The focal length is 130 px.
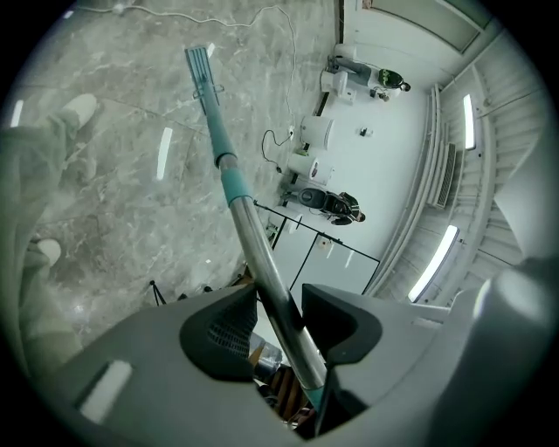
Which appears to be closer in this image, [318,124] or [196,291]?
[196,291]

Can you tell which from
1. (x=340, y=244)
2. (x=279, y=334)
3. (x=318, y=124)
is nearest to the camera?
(x=279, y=334)

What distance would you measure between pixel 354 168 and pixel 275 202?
1754mm

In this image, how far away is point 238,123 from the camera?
0.746 meters

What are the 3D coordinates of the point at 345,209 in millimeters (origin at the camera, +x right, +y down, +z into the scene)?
(1021, -210, 1895)

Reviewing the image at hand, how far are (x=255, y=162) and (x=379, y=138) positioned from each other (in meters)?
2.737

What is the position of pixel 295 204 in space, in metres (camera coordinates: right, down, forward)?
(0.359, -0.388, 2.802)

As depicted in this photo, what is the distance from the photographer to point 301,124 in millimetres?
1820

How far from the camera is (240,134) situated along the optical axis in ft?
2.688

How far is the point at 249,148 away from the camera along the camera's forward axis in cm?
99.4

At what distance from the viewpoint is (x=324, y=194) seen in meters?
1.962

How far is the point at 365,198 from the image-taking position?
2387 mm

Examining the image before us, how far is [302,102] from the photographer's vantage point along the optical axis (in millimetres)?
1455

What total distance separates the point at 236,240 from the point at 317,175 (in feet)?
5.659

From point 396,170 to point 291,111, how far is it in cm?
240.9

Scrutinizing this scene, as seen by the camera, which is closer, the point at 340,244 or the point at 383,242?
the point at 340,244

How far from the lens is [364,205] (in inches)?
95.06

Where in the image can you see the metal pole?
(261, 261)
